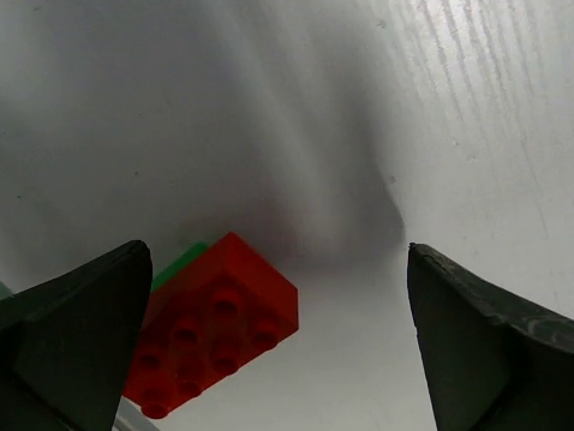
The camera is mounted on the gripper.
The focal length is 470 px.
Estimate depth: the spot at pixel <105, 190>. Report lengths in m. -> 0.148 m
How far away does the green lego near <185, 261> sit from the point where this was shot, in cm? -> 15.9 cm
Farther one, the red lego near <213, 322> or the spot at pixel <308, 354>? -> The spot at pixel <308, 354>
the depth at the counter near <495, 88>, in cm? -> 13.1 cm
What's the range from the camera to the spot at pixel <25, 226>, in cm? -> 15.6 cm
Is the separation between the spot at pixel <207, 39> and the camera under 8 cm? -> No
